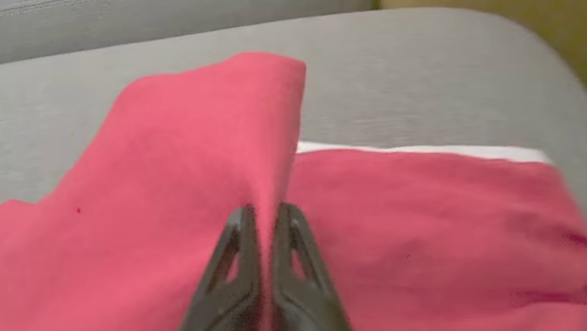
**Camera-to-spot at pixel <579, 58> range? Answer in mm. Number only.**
506

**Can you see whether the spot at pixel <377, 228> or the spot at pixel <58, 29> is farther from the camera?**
spot at pixel <58, 29>

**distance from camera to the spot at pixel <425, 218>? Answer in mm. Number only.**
207

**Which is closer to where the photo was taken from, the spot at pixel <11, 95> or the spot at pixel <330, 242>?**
spot at pixel <330, 242>

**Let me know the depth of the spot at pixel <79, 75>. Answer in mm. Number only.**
358

